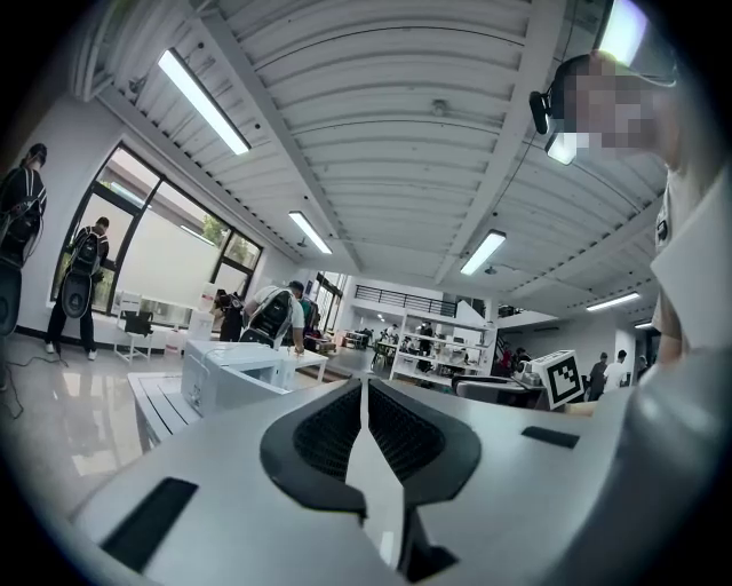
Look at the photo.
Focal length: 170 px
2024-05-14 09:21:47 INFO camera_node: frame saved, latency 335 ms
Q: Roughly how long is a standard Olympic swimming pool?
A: An Olympic swimming pool is 50 metres long.
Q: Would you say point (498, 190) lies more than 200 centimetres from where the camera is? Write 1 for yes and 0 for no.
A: 0
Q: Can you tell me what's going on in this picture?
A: A wide fisheye view past a dark gripper shows a bright, busy workshop-like room where several people stand around, some wearing backpacks, near white tables and shelves.
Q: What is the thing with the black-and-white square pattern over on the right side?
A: A white cube with a printed marker
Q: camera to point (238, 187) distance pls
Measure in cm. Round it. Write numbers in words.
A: Two hundred eighteen centimetres.
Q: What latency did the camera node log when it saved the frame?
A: The logged latency was 335 ms.
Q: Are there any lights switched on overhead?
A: Yes, several long ceiling lights are on.
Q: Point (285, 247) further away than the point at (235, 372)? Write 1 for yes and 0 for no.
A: 1
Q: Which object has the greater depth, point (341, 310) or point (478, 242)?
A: Point (341, 310).
